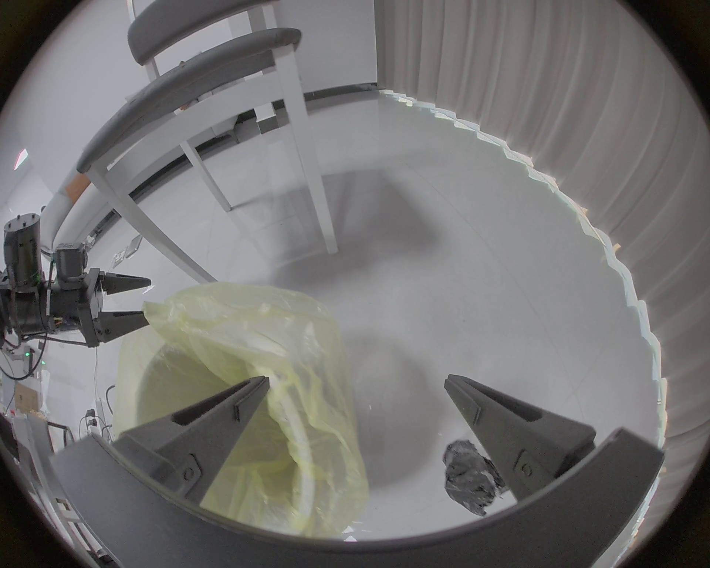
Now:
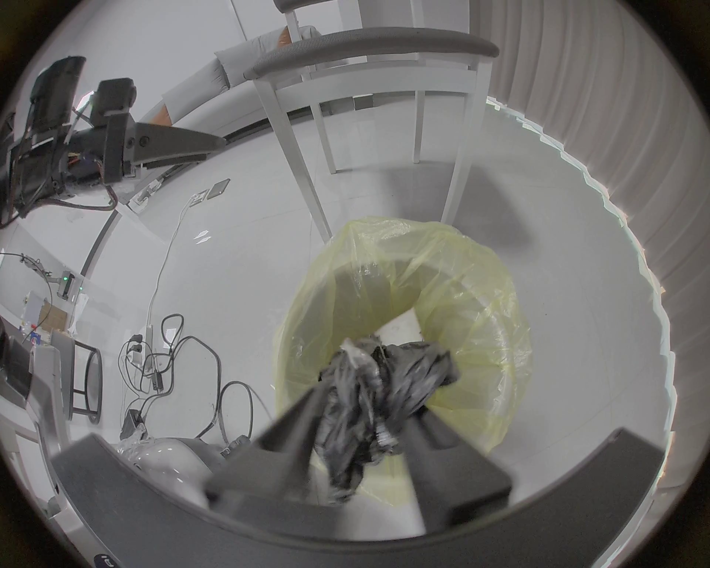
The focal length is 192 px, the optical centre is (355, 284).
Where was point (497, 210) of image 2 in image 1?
[397, 212]
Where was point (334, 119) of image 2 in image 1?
[238, 149]
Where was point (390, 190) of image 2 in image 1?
[281, 218]
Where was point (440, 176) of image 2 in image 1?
[335, 190]
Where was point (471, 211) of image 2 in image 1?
[366, 222]
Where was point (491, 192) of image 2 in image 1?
[390, 194]
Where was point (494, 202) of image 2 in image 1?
[394, 204]
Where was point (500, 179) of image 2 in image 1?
[403, 176]
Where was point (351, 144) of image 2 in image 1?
[251, 173]
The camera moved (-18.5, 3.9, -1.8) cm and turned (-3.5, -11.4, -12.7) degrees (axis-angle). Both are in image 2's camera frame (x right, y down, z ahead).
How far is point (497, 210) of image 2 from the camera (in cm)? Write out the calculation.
Same point in image 1: (397, 212)
Lens distortion: too large to triangulate
Depth by eye: about 50.7 cm
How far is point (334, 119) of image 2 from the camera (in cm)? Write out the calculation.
Same point in image 1: (238, 149)
Lens distortion: too large to triangulate
Depth by eye: about 101.6 cm
